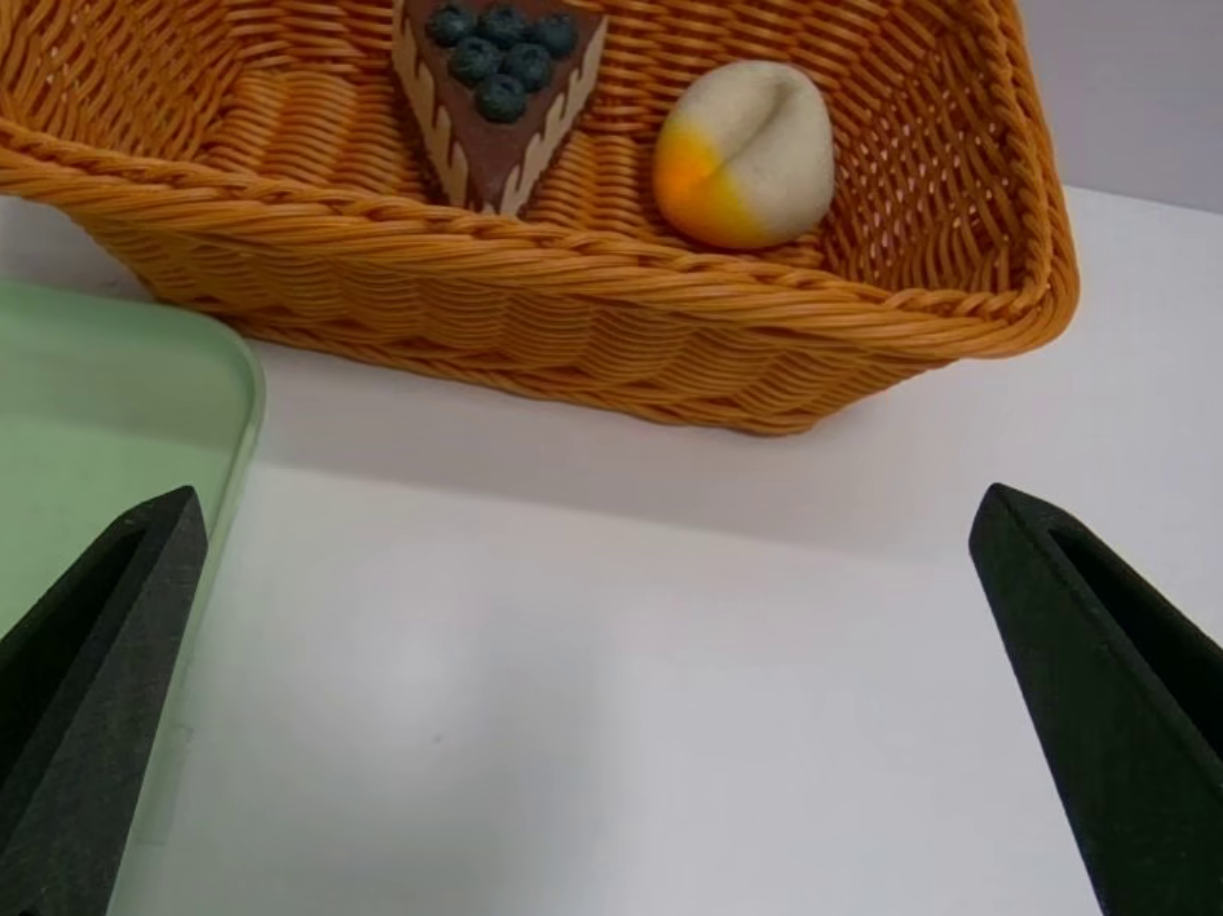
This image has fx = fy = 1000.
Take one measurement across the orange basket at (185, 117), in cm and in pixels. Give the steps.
True size ≈ 26.2 cm
Edges: (70, 217), (1064, 217)
Apparent size = 1064 - 70 = 994 px
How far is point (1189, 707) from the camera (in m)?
0.086
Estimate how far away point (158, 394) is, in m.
0.306
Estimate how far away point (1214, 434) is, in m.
0.359
